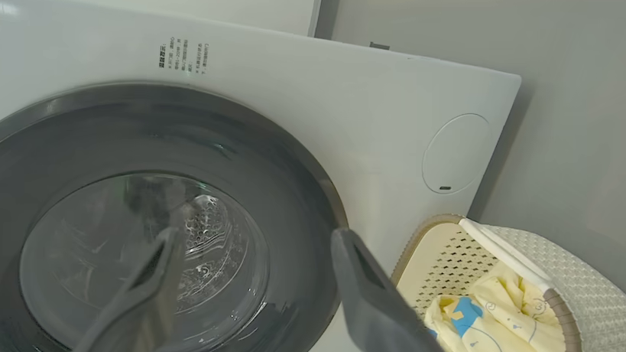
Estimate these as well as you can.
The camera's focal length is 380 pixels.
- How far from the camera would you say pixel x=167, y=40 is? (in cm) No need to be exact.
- 32 cm.
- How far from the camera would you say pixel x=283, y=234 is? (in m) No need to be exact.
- 0.41 m.
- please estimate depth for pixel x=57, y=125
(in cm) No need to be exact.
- 28 cm.
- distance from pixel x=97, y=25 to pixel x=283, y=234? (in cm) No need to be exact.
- 26 cm.
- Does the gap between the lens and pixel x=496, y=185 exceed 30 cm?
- Yep.
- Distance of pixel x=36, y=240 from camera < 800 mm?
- Yep.
